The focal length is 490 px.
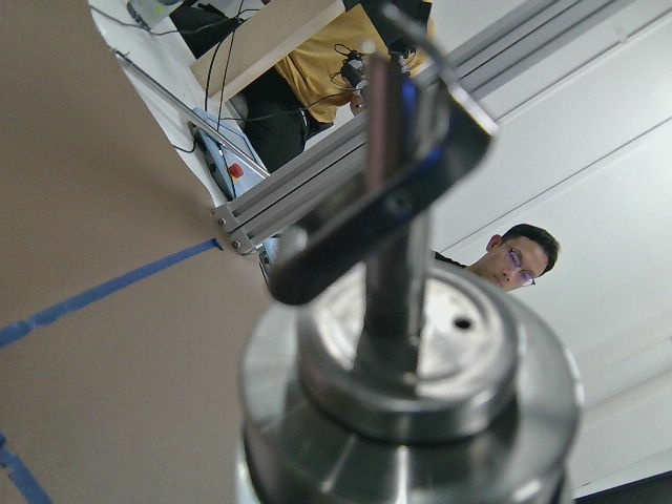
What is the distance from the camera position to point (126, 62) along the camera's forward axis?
0.844 m

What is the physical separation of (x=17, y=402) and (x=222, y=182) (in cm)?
70.7

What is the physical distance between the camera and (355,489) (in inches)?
4.33

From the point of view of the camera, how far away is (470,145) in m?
0.107

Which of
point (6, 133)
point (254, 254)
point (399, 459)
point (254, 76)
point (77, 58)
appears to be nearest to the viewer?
point (399, 459)

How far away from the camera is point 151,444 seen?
33.3cm

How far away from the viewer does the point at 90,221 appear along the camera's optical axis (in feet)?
1.327

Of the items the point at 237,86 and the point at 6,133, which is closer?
the point at 6,133

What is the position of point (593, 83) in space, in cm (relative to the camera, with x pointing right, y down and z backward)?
(120.0, -78.2, -226.8)

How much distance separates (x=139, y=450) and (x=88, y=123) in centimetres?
32.6

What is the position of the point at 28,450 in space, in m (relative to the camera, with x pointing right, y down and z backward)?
(-0.165, 0.107, -0.258)

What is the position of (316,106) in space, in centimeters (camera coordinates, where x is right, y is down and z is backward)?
(-6.7, -46.2, -155.9)

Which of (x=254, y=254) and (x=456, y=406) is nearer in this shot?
(x=456, y=406)

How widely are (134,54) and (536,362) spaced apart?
3.368ft

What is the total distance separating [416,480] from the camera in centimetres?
11.0

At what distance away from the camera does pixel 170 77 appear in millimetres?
1055

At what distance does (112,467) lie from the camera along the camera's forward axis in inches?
11.67

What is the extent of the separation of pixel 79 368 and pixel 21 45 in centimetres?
32.8

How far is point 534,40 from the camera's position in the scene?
508 mm

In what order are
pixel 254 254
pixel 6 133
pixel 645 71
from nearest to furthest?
pixel 6 133
pixel 254 254
pixel 645 71

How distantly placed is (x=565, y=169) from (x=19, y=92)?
239.5cm

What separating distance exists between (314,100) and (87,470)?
4.567 ft

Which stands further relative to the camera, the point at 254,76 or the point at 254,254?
the point at 254,76
